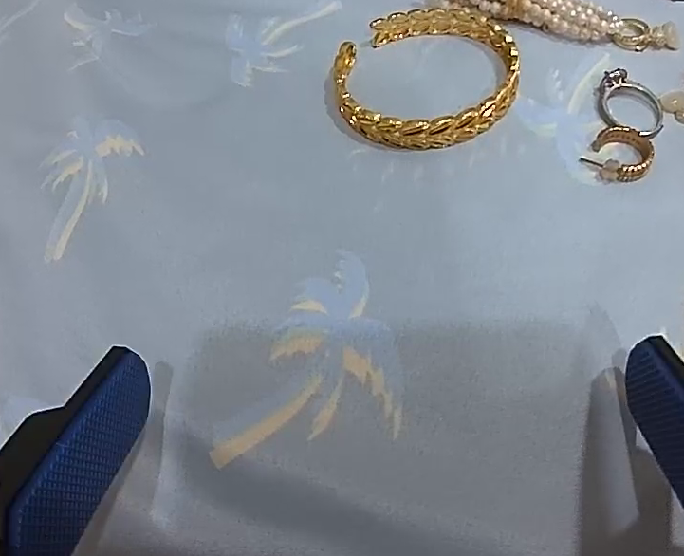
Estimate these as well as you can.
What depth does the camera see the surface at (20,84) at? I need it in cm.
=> 20.6 cm
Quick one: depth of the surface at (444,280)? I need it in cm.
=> 13.7 cm
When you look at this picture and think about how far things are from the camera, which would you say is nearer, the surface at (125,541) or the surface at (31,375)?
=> the surface at (125,541)
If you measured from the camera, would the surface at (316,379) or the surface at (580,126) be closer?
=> the surface at (316,379)
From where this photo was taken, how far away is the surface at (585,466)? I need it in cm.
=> 11.0 cm
